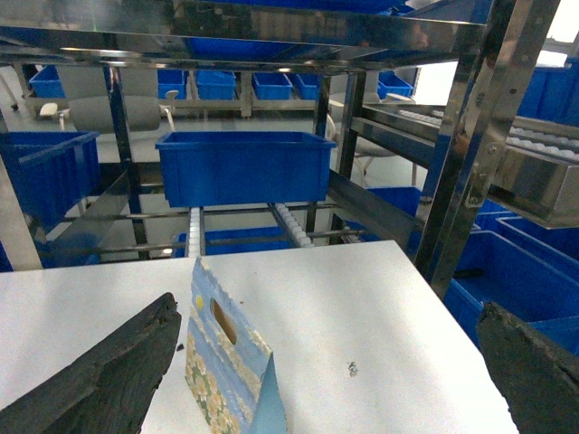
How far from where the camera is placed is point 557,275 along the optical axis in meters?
1.032

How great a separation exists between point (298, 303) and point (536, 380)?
43.5 centimetres

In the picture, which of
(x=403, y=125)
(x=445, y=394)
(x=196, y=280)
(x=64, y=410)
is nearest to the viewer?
(x=64, y=410)

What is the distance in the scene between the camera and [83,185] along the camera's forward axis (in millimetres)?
991

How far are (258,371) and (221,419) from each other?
10.4cm

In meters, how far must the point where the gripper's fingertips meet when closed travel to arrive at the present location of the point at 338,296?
0.434

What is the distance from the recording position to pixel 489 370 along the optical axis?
0.096 meters

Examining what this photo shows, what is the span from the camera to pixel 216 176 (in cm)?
94.8

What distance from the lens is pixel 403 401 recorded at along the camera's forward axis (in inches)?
15.17

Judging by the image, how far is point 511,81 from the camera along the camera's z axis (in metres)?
0.567

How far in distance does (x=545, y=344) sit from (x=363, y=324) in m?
0.415

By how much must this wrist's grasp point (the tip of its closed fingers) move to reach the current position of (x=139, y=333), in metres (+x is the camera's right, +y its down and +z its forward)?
(-0.044, 0.001, -0.021)

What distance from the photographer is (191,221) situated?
2.865 ft

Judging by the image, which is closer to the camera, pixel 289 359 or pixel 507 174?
pixel 289 359

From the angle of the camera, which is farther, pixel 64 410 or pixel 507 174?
pixel 507 174

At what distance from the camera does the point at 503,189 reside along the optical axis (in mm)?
667

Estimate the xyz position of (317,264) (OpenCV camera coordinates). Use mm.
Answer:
(32, 65, 586)

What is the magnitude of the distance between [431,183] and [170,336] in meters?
0.621

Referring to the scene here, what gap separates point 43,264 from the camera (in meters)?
0.533

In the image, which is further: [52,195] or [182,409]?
[52,195]

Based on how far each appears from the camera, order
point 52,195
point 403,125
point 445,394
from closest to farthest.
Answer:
point 445,394
point 52,195
point 403,125

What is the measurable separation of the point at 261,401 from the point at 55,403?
8.55 inches

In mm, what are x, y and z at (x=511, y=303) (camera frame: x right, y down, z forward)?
(685, 253, 1160)

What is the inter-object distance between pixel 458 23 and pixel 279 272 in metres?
0.429

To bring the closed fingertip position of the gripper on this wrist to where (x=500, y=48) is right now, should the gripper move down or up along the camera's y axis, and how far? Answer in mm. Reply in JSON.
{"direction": "up", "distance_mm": 275}

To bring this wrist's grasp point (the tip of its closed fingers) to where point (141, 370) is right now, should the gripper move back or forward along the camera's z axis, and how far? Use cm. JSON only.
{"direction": "back", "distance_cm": 1.9}

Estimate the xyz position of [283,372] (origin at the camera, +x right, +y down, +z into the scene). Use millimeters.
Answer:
(-16, 166, 403)
